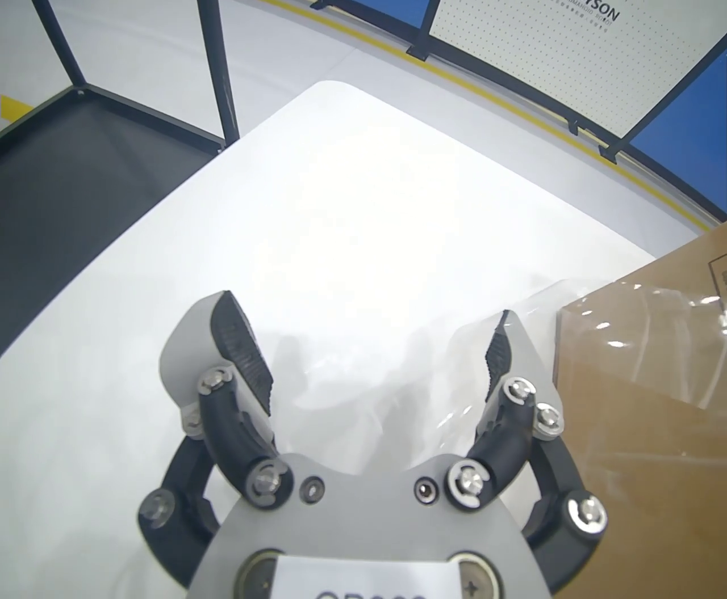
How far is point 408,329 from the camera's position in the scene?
7.36 inches

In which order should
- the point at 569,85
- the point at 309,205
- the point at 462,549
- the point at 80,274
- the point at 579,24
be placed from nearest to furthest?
the point at 462,549, the point at 80,274, the point at 309,205, the point at 579,24, the point at 569,85

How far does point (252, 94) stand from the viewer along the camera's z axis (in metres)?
1.185

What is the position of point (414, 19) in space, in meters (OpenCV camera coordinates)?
(0.265, -1.758, 1.588)

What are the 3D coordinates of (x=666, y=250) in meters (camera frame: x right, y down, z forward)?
(1.775, -0.294, 1.496)

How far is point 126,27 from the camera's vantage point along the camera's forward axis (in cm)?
117.6

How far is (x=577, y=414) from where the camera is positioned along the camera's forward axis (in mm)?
164

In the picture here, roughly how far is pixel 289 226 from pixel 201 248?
6.1 centimetres

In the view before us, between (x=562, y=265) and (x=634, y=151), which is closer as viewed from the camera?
(x=562, y=265)

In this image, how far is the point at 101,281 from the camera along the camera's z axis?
0.498 feet

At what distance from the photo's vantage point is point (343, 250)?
0.201m

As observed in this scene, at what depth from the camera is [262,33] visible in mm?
1406

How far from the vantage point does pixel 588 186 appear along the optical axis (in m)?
1.549

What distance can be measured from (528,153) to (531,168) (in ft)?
0.451

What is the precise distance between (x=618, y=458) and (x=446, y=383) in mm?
94

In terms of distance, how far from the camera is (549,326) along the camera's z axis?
0.710 ft

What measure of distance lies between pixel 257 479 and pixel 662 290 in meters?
0.216

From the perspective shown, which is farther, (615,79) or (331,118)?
(615,79)

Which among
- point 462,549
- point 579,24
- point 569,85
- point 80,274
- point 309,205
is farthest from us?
point 569,85

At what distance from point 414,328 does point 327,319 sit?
0.060 m

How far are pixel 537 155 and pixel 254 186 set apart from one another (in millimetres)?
1870

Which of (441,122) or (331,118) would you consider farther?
(441,122)

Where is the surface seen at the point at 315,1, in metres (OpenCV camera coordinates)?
(-0.379, -1.997, 1.678)
